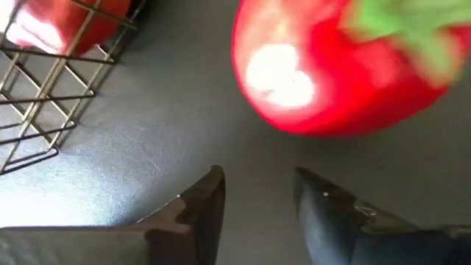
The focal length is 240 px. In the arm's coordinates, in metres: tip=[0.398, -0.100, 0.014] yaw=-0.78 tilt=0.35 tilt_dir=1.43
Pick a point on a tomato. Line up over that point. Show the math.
Tomato: pixel (49, 19)
Where the gripper would land: (263, 169)
Error right in the image ≈ -0.083 m
Error up in the image ≈ 0.067 m
Image right, in the arm's axes = (cos(yaw), sin(yaw)) = (cos(-0.78), sin(-0.78)) = (0.711, -0.703)
Image up, in the arm's axes = (-sin(yaw), cos(yaw)) = (0.703, 0.711)
Move = error right × image right + error up × image up = -0.083 × (0.711, -0.703) + 0.067 × (0.703, 0.711) = (-0.012, 0.106) m
New position = tip + move = (0.398, -0.100) + (-0.012, 0.106) = (0.386, 0.006) m
Distance to move = √((-0.012)² + 0.106²) = 0.107 m
Lined up already (within 0.02 m)? 0.107 ≥ 0.02, so no
